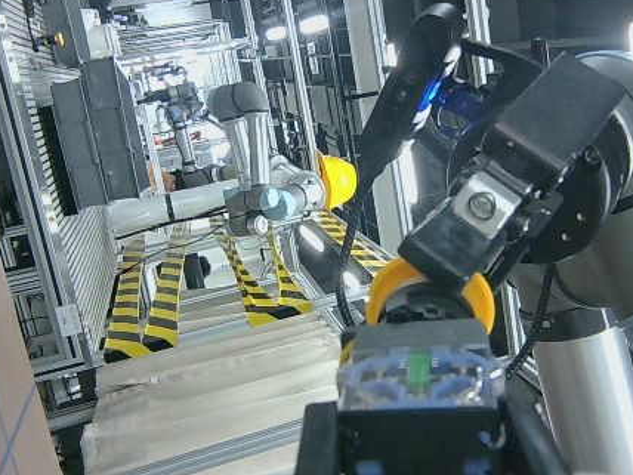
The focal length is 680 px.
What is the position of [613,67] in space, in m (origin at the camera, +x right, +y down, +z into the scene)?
(0.175, -0.100, 0.387)

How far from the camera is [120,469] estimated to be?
4.741 feet

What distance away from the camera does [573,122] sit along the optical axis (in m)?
0.214

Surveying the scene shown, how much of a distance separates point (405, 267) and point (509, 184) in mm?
41

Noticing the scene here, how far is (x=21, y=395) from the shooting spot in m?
1.176

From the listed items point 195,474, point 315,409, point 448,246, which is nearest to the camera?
point 315,409

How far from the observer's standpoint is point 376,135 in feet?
1.129

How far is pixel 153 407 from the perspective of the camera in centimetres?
168.5

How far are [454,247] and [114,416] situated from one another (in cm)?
161.1

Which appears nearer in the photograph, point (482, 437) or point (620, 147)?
point (482, 437)

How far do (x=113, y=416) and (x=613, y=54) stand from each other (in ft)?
4.975

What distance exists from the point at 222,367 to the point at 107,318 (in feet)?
1.628

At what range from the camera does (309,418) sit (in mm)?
149

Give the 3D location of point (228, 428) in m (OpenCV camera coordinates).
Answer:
(-0.194, 0.424, 1.579)

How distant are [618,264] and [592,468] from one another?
21.0cm

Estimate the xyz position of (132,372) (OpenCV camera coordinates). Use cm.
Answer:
(-47.7, 34.8, 185.3)

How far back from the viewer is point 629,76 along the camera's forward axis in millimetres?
386

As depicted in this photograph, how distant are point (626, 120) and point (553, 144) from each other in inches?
6.28

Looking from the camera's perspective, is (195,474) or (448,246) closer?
(448,246)

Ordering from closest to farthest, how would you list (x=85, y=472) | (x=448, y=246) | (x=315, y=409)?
(x=315, y=409) → (x=448, y=246) → (x=85, y=472)

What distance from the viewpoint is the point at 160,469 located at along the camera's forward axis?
1.368 metres

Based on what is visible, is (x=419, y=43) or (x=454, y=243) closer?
(x=454, y=243)

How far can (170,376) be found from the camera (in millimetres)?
1827
